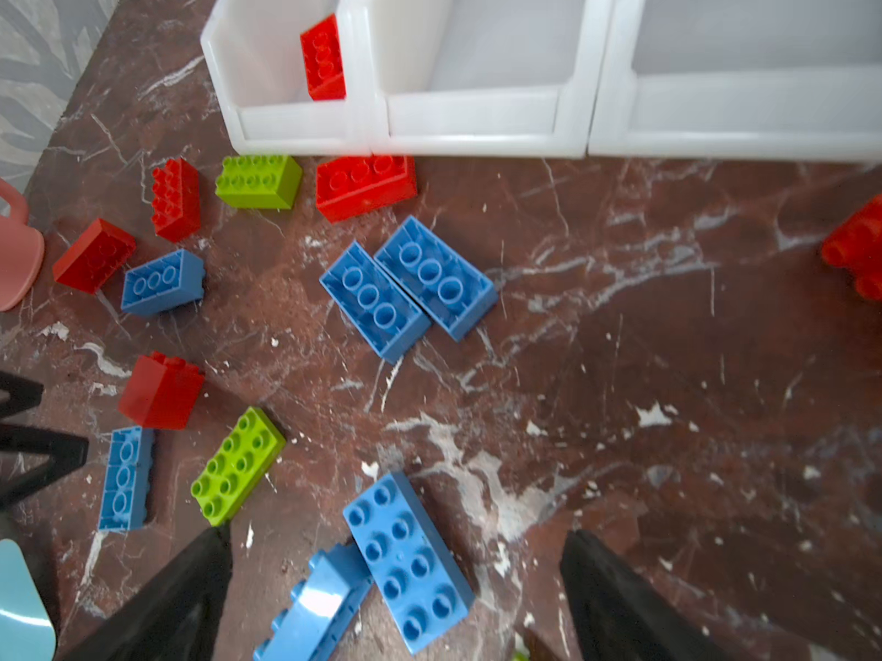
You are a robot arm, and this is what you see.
Q1. A laser rangefinder at the camera fires one pulse that strikes both the studded blue lego located at (408,563) and the binned red lego located at (324,59). Does the reflection off the studded blue lego located at (408,563) come back earlier?
Options: yes | no
A1. yes

Q2. If depth keying removed only the more distant of the studded blue lego located at (408,563) and the binned red lego located at (324,59), would the binned red lego located at (324,59) stay in the picture?
Options: no | yes
A2. no

